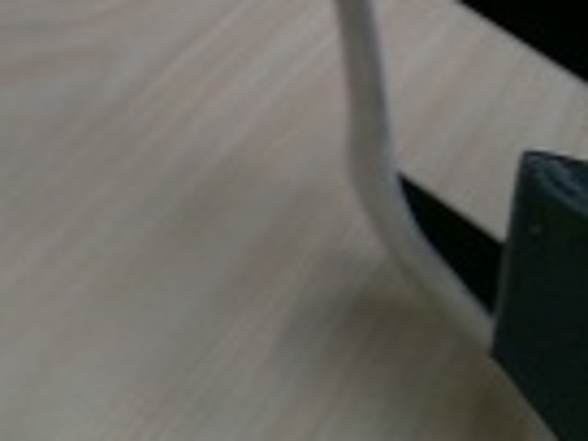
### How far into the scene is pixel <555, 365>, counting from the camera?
about 3.8in

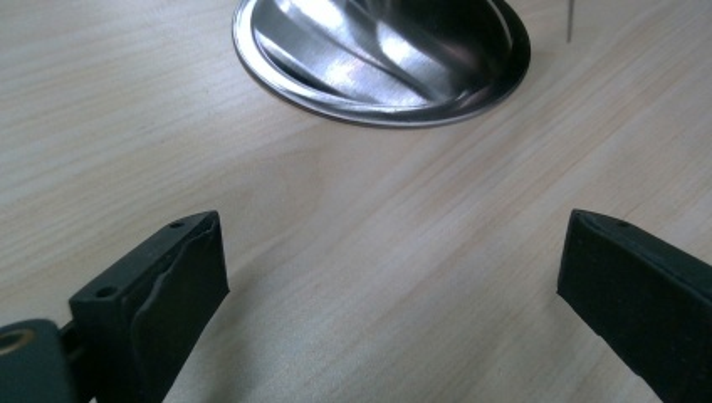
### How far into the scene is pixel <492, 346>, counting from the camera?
about 4.0in

